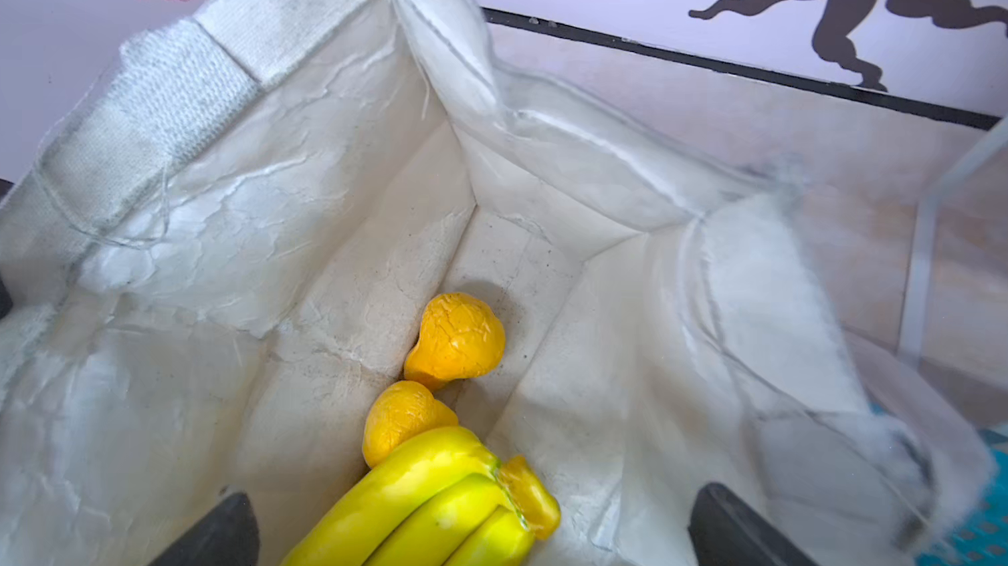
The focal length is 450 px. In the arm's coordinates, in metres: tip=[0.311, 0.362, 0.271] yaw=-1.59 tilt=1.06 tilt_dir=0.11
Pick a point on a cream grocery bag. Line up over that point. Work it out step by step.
Cream grocery bag: at (308, 165)
Where the gripper would land: (551, 551)
Error right in the picture: about -0.078 m
Error up in the picture: about 0.131 m
Picture right, in the arm's axes = (cos(yaw), sin(yaw)) = (cos(-1.59), sin(-1.59)) = (-0.019, -1.000)
Picture up, in the arm's axes = (-sin(yaw), cos(yaw)) = (1.000, -0.019)
Move = error right * picture right + error up * picture up = -0.078 * (-0.019, -1.000) + 0.131 * (1.000, -0.019) = (0.132, 0.076) m
Goal = tip + move = (0.311, 0.362) + (0.132, 0.076) = (0.443, 0.438) m
Length of the move = sqrt(0.132^2 + 0.076^2) = 0.152 m
Lined up to begin with (within 0.02 m)? 0.152 >= 0.02, so no
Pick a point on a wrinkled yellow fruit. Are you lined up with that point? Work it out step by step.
Wrinkled yellow fruit: at (459, 349)
Where the gripper would land: (551, 551)
Error right in the picture: about -0.052 m
Error up in the picture: about 0.118 m
Picture right, in the arm's axes = (cos(yaw), sin(yaw)) = (cos(-1.59), sin(-1.59)) = (-0.019, -1.000)
Picture up, in the arm's axes = (-sin(yaw), cos(yaw)) = (1.000, -0.019)
Move = error right * picture right + error up * picture up = -0.052 * (-0.019, -1.000) + 0.118 * (1.000, -0.019) = (0.119, 0.050) m
Goal = tip + move = (0.311, 0.362) + (0.119, 0.050) = (0.430, 0.412) m
Length of the move = sqrt(0.119^2 + 0.050^2) = 0.129 m
Lined up (within 0.02 m)? 0.129 >= 0.02, so no
